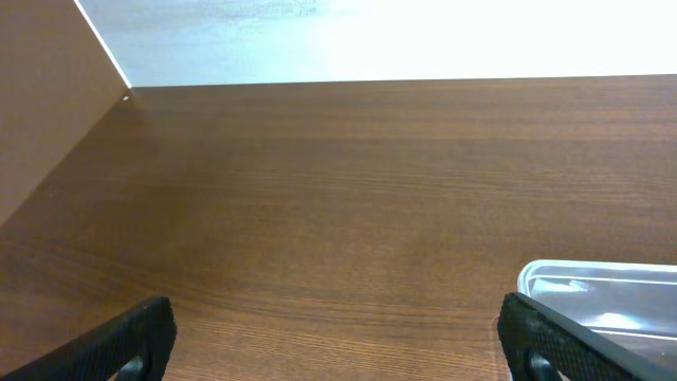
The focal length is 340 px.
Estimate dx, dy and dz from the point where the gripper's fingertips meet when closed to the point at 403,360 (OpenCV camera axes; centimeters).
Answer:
(5.8, 11.6, 20.8)

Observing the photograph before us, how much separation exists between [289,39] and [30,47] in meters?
0.388

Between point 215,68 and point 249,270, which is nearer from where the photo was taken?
point 249,270

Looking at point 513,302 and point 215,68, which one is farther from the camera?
point 215,68

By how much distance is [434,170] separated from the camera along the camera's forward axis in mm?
443

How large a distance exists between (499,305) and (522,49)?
396 mm

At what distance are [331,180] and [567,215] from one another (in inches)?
10.93

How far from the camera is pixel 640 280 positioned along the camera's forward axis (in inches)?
9.18

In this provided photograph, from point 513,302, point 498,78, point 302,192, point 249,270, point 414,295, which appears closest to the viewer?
point 513,302

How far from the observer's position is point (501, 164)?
437 millimetres

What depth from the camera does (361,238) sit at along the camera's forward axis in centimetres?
39.1

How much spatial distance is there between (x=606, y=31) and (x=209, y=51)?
0.622 m

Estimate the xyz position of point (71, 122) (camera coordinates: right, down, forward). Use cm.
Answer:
(-45.9, -11.9, 58.1)

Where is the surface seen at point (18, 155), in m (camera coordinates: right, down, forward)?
(-0.478, -0.054, 0.506)

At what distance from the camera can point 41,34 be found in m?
0.526

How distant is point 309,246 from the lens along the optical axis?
1.291ft

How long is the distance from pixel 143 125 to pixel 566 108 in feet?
2.237

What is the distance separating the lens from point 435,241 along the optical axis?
37.7 centimetres

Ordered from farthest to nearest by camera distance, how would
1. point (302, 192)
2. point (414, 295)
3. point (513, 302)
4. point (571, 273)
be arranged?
point (302, 192), point (414, 295), point (571, 273), point (513, 302)

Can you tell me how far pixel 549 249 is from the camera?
35.4 centimetres

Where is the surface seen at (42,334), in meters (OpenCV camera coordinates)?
(-0.316, 0.153, 0.362)

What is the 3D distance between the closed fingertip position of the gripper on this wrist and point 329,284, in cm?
27.2

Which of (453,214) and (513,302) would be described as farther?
(453,214)

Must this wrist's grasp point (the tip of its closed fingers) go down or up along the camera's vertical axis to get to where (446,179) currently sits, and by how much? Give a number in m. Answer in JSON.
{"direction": "up", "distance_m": 0.049}

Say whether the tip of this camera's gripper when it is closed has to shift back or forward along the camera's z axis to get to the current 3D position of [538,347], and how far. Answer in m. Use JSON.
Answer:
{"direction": "back", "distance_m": 0.017}

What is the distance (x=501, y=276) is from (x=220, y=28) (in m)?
0.561

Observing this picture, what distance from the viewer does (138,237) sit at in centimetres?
43.5
